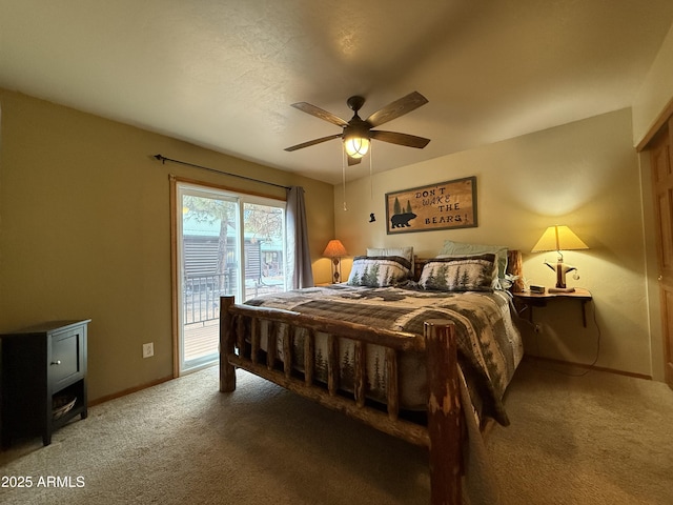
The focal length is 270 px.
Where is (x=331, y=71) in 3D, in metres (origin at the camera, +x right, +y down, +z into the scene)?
(-0.03, -1.17, 1.73)

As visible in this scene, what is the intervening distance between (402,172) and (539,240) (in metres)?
1.80

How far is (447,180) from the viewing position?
3252 mm

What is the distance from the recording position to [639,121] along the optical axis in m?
2.11

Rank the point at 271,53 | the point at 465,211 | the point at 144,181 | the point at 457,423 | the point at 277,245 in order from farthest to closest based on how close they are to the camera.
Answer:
the point at 277,245, the point at 465,211, the point at 144,181, the point at 271,53, the point at 457,423

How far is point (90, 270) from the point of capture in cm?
213

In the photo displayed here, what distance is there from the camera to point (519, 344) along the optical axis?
2.25 m

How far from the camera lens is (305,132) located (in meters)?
2.60

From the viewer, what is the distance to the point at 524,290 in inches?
103

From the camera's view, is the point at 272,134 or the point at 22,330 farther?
the point at 272,134

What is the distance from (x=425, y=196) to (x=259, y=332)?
257cm

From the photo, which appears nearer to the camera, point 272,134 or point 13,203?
point 13,203

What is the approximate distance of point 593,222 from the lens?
244 centimetres

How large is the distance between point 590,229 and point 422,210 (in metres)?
1.60

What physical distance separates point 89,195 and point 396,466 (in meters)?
2.86

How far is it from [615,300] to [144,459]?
12.1ft

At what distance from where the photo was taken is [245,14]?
1.33 metres

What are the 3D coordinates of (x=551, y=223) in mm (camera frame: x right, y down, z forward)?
(2099, -282, 2635)

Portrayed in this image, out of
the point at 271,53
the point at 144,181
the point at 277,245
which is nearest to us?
the point at 271,53

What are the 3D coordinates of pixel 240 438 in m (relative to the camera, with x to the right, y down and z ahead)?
(-0.59, 1.14, 1.66)

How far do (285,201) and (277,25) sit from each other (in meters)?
2.33

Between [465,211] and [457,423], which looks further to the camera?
[465,211]

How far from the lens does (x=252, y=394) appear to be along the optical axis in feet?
7.24
